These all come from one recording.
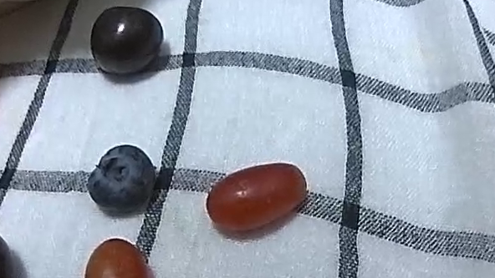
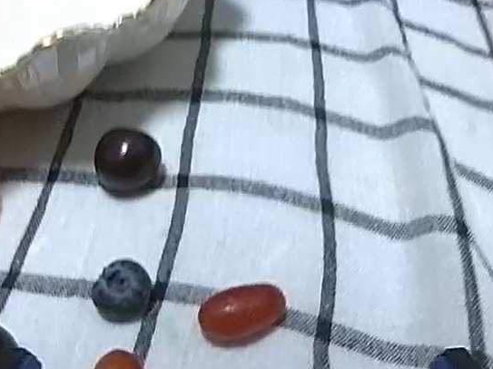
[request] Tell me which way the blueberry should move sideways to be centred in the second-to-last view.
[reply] right
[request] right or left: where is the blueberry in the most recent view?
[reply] left
